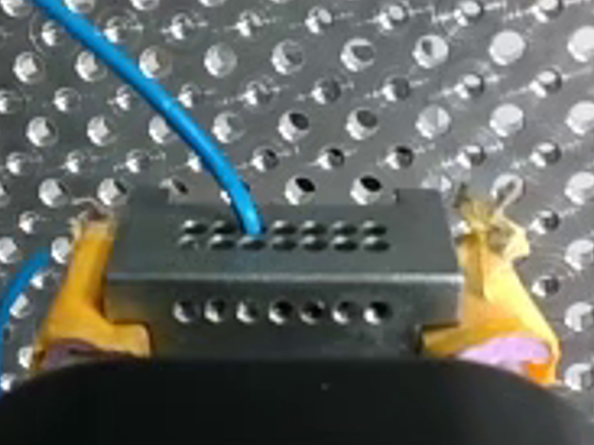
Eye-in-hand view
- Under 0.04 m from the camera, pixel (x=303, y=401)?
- No
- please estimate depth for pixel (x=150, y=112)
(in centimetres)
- 29.0 cm
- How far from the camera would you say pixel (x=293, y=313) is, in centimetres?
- 12.0 cm
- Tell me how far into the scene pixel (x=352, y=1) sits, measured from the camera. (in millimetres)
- 265 mm
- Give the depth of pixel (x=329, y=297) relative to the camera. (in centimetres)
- 11.8 cm
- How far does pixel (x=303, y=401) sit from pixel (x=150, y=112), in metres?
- 0.216 m
